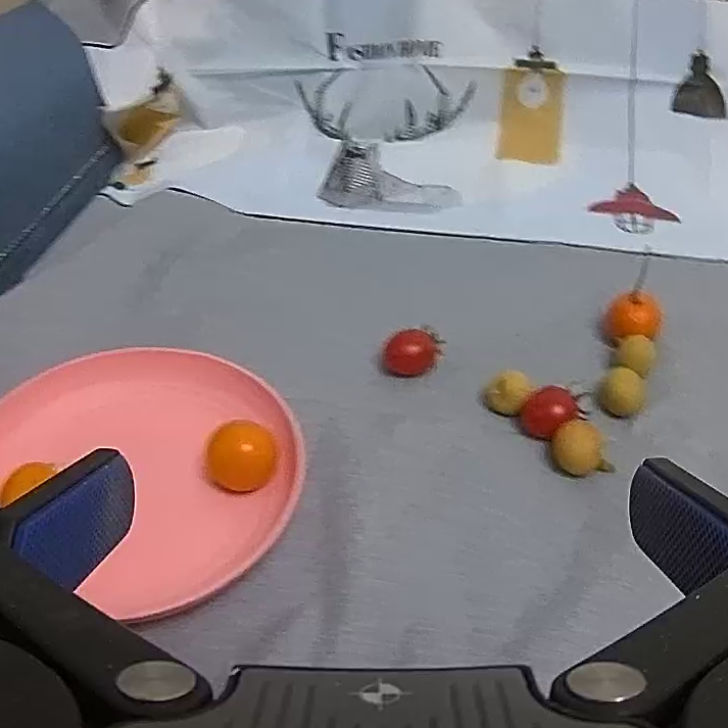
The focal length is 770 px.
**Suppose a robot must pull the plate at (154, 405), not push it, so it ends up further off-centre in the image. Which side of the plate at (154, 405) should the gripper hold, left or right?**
Left

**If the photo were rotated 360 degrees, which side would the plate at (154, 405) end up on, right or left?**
Left

